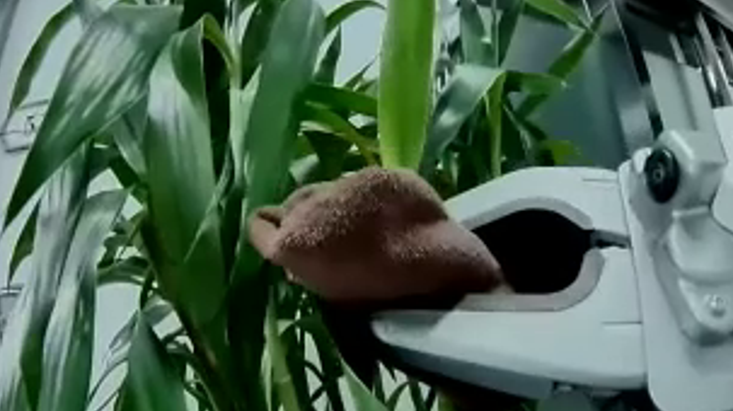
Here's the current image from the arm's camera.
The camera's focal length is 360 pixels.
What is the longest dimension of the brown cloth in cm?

6.5

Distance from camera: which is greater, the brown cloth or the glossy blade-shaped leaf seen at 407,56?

glossy blade-shaped leaf

